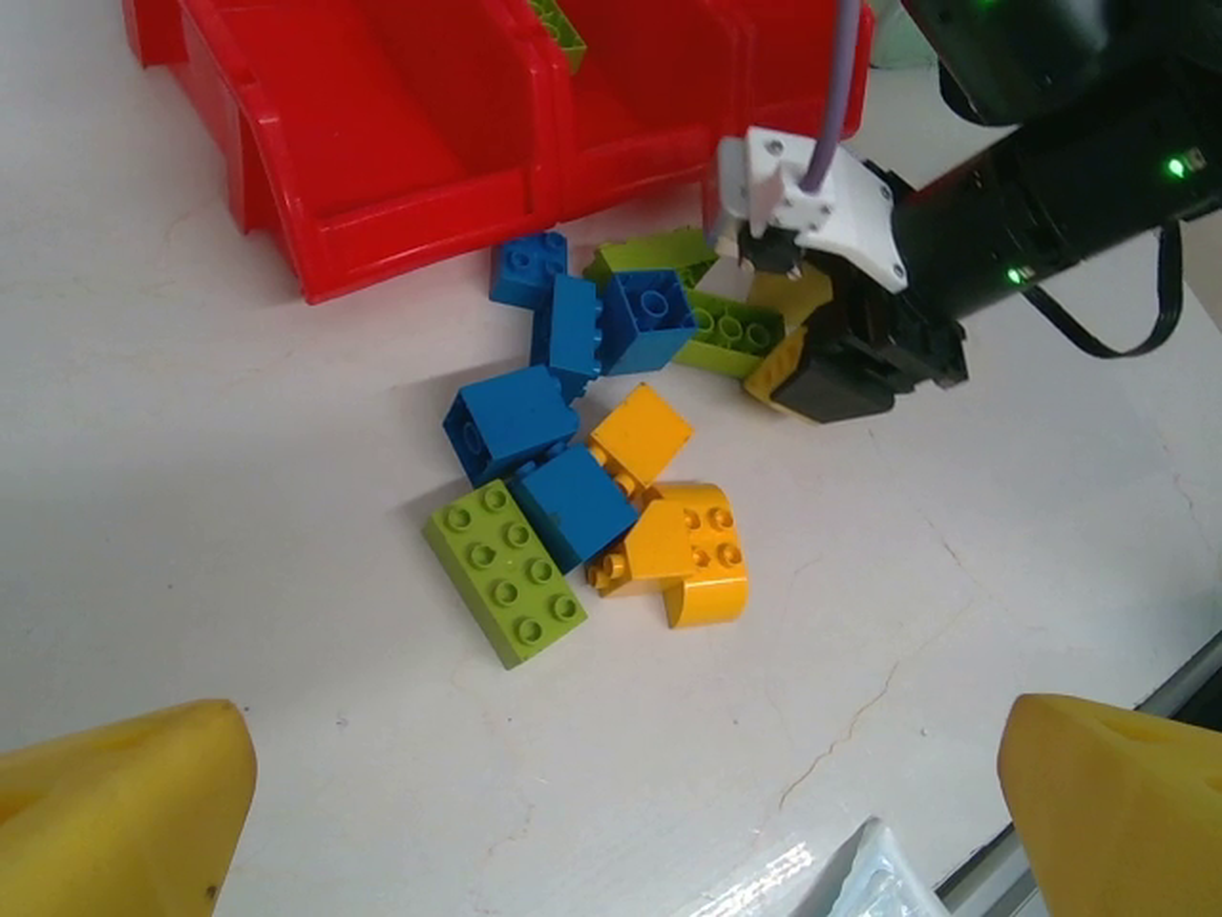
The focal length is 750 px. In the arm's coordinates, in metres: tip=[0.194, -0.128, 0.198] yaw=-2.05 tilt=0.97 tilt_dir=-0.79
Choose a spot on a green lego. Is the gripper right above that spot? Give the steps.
Green lego: pixel (736, 335)
Where the gripper would land: (394, 793)
Gap right in the picture ≈ 0.133 m
Gap up in the picture ≈ 0.203 m
Picture right, in the arm's axes = (cos(yaw), sin(yaw)) = (cos(-2.05), sin(-2.05)) = (-0.461, -0.887)
Picture up, in the arm's axes = (-sin(yaw), cos(yaw)) = (0.887, -0.461)
Move = gap right × picture right + gap up × picture up = 0.133 × (-0.461, -0.887) + 0.203 × (0.887, -0.461) = (0.119, -0.212) m
New position = tip + move = (0.194, -0.128) + (0.119, -0.212) = (0.313, -0.340) m
Distance to move = √(0.119² + (-0.212)²) = 0.243 m
Lined up (within 0.02 m)? 0.243 ≥ 0.02, so no
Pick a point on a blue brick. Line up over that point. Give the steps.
Blue brick: pixel (506, 419)
Where the gripper would land: (394, 793)
Gap right in the picture ≈ 0.022 m
Gap up in the picture ≈ 0.130 m
Picture right, in the arm's axes = (cos(yaw), sin(yaw)) = (cos(-2.05), sin(-2.05)) = (-0.461, -0.887)
Picture up, in the arm's axes = (-sin(yaw), cos(yaw)) = (0.887, -0.461)
Move = gap right × picture right + gap up × picture up = 0.022 × (-0.461, -0.887) + 0.130 × (0.887, -0.461) = (0.105, -0.079) m
New position = tip + move = (0.194, -0.128) + (0.105, -0.079) = (0.299, -0.207) m
Distance to move = √(0.105² + (-0.079)²) = 0.131 m
Already lined up (within 0.02 m)? 0.131 ≥ 0.02, so no
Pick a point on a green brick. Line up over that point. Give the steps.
Green brick: pixel (493, 558)
Where the gripper would land: (394, 793)
Gap right in the picture ≈ 0.022 m
Gap up in the picture ≈ 0.078 m
Picture right, in the arm's axes = (cos(yaw), sin(yaw)) = (cos(-2.05), sin(-2.05)) = (-0.461, -0.887)
Picture up, in the arm's axes = (-sin(yaw), cos(yaw)) = (0.887, -0.461)
Move = gap right × picture right + gap up × picture up = 0.022 × (-0.461, -0.887) + 0.078 × (0.887, -0.461) = (0.059, -0.055) m
New position = tip + move = (0.194, -0.128) + (0.059, -0.055) = (0.253, -0.183) m
Distance to move = √(0.059² + (-0.055)²) = 0.081 m
Already lined up (within 0.02 m)? 0.081 ≥ 0.02, so no
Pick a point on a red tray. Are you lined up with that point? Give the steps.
Red tray: pixel (396, 134)
Where the gripper would land: (394, 793)
Gap right in the picture ≈ -0.036 m
Gap up in the picture ≈ 0.283 m
Picture right, in the arm's axes = (cos(yaw), sin(yaw)) = (cos(-2.05), sin(-2.05)) = (-0.461, -0.887)
Picture up, in the arm's axes = (-sin(yaw), cos(yaw)) = (0.887, -0.461)
Move = gap right × picture right + gap up × picture up = -0.036 × (-0.461, -0.887) + 0.283 × (0.887, -0.461) = (0.268, -0.099) m
New position = tip + move = (0.194, -0.128) + (0.268, -0.099) = (0.462, -0.227) m
Distance to move = √(0.268² + (-0.099)²) = 0.286 m
Lined up (within 0.02 m)? 0.286 ≥ 0.02, so no
